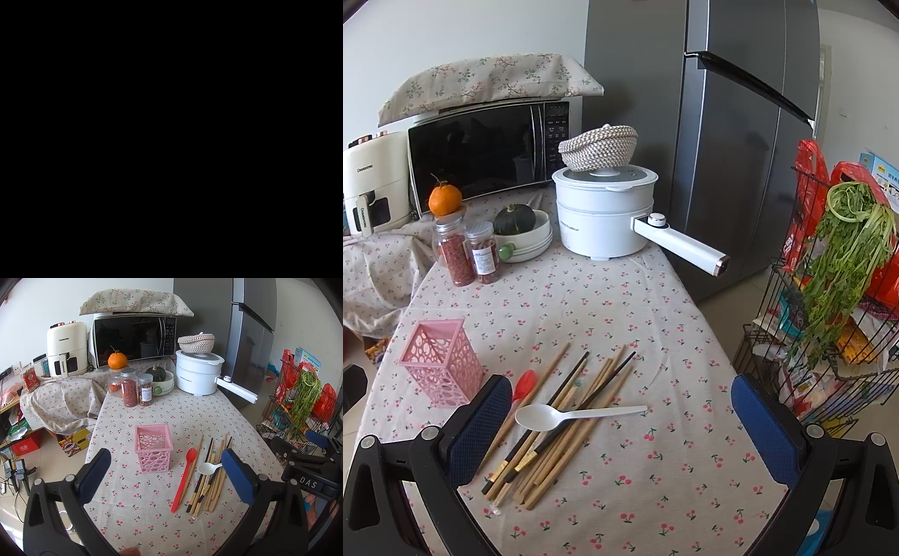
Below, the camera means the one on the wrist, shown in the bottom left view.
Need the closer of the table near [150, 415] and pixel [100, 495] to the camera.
pixel [100, 495]
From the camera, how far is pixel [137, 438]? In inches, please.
10.5
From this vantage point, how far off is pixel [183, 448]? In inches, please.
14.5
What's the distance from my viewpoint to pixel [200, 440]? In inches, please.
15.5
